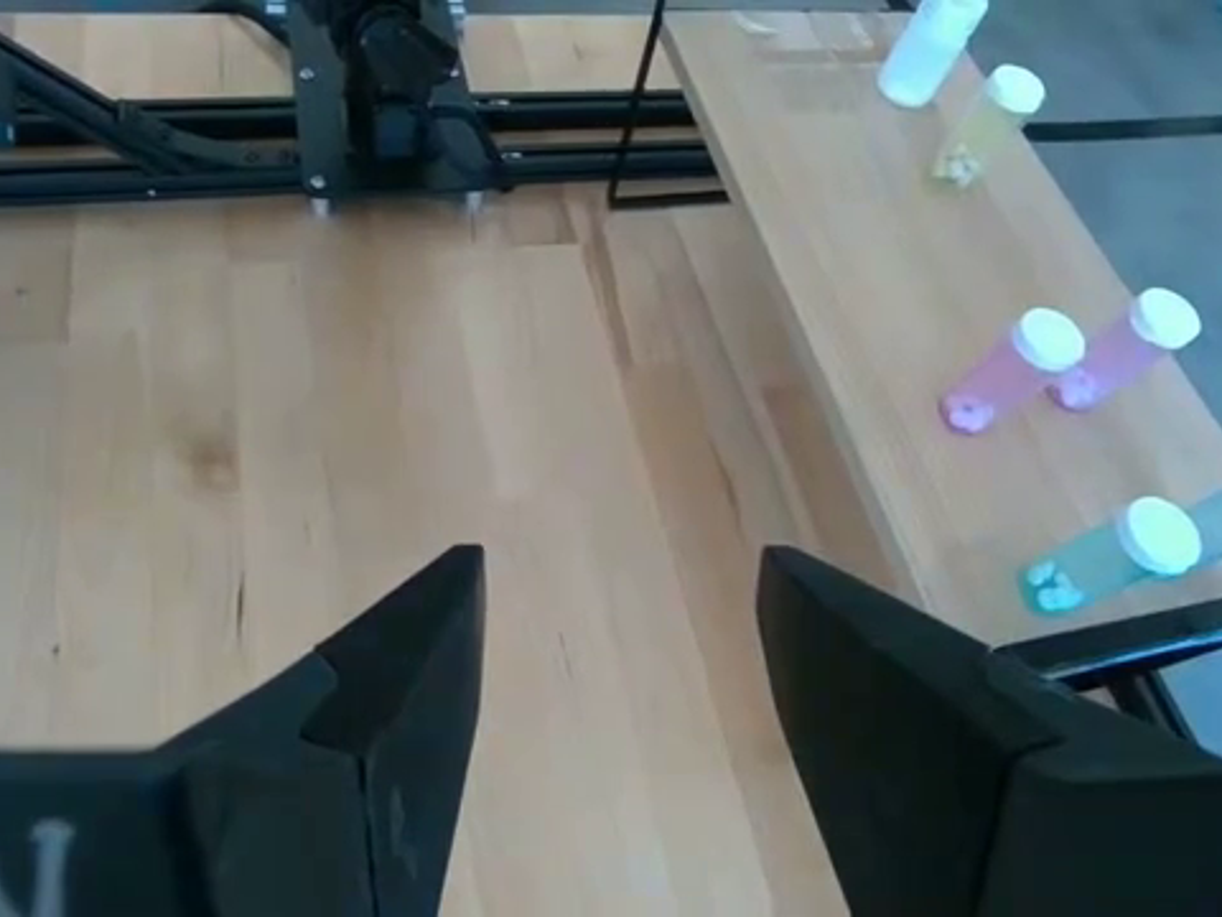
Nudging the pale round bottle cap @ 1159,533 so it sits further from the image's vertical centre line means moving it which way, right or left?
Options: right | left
right
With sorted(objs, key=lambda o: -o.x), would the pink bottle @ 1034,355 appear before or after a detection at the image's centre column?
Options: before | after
before
